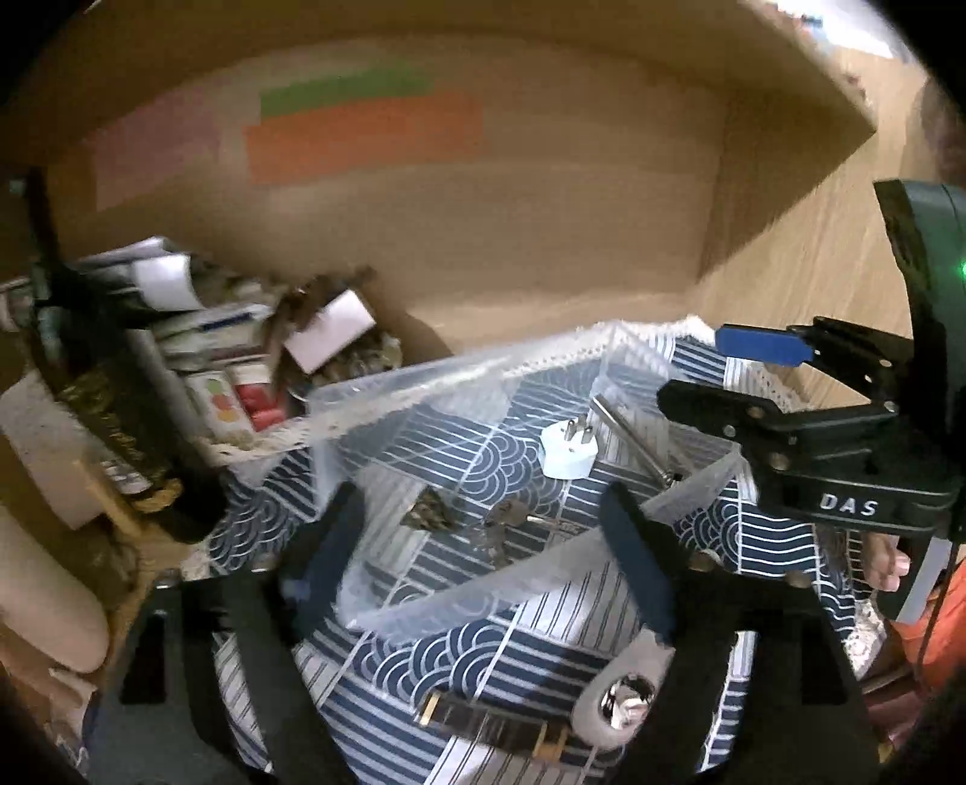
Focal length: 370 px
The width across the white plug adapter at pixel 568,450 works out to four centimetres.
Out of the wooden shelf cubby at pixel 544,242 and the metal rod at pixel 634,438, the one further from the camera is the wooden shelf cubby.
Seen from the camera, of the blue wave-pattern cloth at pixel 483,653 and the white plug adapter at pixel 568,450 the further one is the white plug adapter.
